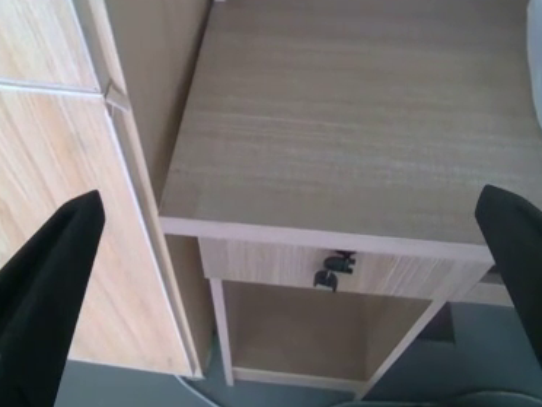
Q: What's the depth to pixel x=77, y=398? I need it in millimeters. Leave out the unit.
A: 1013
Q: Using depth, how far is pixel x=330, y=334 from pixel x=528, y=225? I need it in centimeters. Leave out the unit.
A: 92.1
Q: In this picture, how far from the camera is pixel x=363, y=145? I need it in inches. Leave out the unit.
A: 19.3
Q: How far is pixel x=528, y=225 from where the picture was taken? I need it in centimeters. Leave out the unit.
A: 11.4
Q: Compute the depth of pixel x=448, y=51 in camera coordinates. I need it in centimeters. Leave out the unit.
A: 58.7
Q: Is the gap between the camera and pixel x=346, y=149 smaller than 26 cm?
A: Nope.
